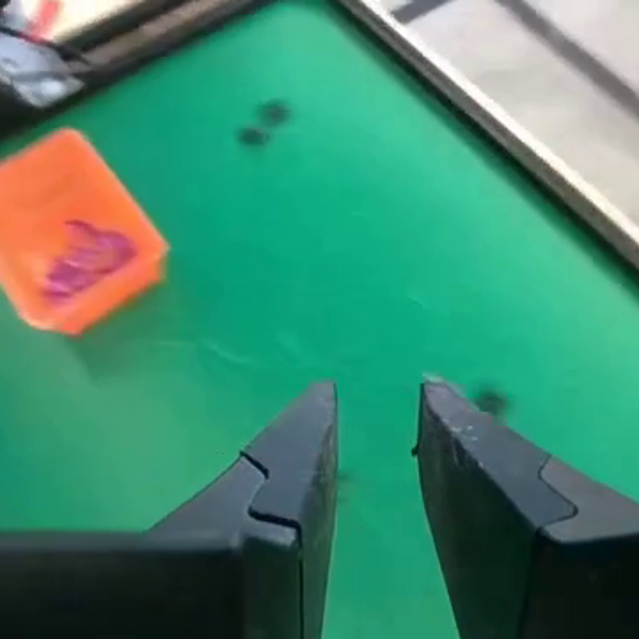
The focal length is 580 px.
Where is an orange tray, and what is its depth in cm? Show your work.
Position in the image: (66, 238)
Opposite edges: (15, 156), (113, 310)
Span in the image = sqrt((113 - 15)**2 + (310 - 156)**2) = 183 px
Real span ~ 15.3 cm
Distance from the camera = focal length * real span / span in the image = 580 * 15.3 / 183 = 48.5 cm
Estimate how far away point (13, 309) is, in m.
0.484
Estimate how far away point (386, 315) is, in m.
0.486
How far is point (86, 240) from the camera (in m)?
0.506
